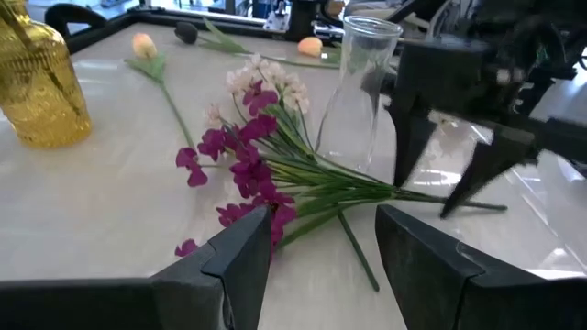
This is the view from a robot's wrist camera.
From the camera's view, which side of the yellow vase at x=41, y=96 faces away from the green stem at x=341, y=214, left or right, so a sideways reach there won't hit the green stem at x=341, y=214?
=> left
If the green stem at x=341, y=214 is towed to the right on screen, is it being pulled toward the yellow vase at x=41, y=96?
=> no
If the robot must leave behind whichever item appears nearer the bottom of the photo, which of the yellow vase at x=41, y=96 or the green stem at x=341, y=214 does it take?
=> the yellow vase
